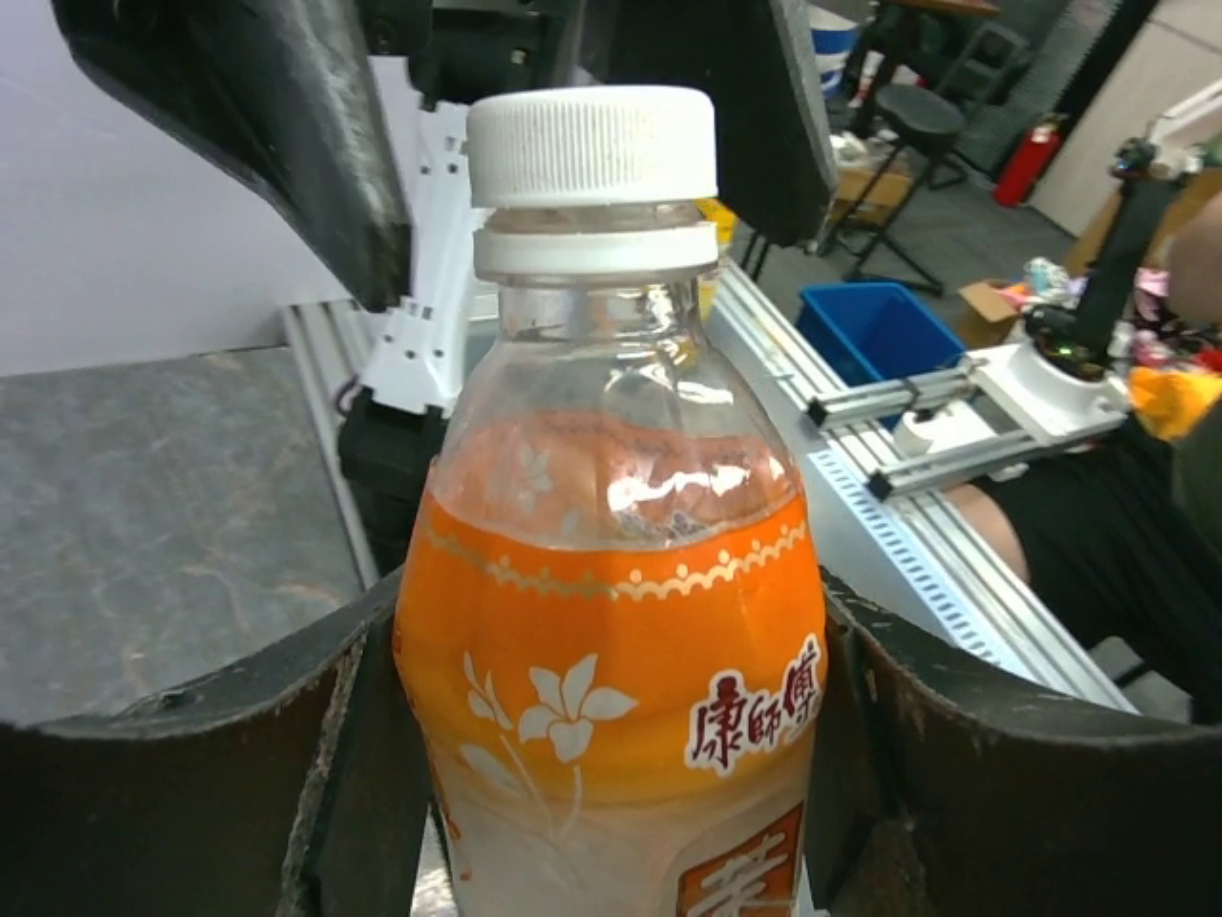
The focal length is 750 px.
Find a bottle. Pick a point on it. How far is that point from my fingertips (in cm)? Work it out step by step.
Where the fingertips would meet: pixel (614, 554), depth ≈ 14.9 cm
Bottle: pixel (613, 663), depth ≈ 7.9 cm
Ahead = object depth − fingertip depth = 7.9 − 14.9 = -7.0 cm
Right of the fingertips ≈ 0.1 cm
Down from the fingertips ≈ 0.3 cm
Straight-line distance = √(ahead² + right² + down²) = √((-7.0)² + 0.1² + 0.3²) = 7.0 cm
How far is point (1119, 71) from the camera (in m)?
3.373
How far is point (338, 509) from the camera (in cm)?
61.8
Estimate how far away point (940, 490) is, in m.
0.821
